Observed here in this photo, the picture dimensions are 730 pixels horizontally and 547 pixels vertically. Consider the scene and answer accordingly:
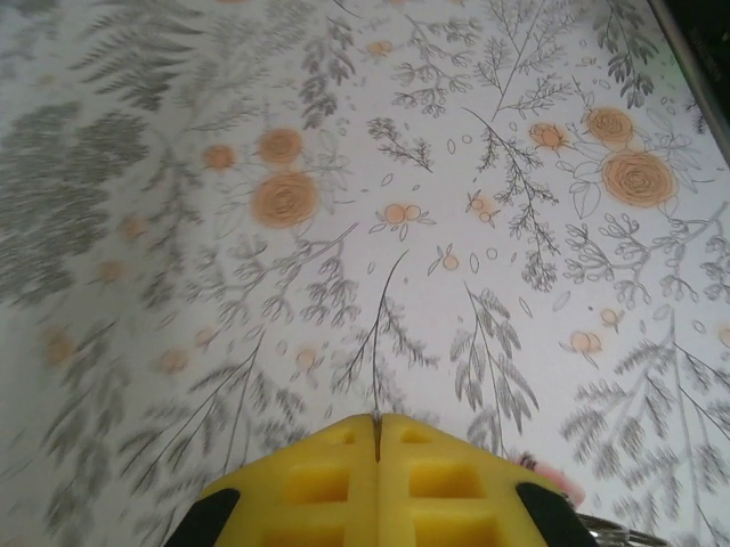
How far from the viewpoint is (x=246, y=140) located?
282 millimetres

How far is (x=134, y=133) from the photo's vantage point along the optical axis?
0.291 metres

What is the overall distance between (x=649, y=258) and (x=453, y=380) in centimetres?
12.3

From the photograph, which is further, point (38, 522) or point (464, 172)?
point (464, 172)

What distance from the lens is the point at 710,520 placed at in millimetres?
178

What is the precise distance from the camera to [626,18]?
0.309m

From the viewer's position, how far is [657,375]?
0.668 feet

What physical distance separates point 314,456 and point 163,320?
18.7 centimetres

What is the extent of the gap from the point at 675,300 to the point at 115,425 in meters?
0.280

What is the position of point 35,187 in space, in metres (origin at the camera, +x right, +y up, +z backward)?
(-0.209, 0.055, -0.277)

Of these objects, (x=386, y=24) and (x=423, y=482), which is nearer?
(x=423, y=482)

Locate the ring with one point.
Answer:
(617, 530)

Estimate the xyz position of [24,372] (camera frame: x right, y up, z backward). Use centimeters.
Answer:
(-17.6, -5.0, -22.4)

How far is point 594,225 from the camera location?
240 mm

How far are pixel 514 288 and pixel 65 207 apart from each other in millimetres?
267

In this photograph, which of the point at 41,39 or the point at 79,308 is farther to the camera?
the point at 41,39

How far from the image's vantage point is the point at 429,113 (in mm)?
282

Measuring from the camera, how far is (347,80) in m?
0.300
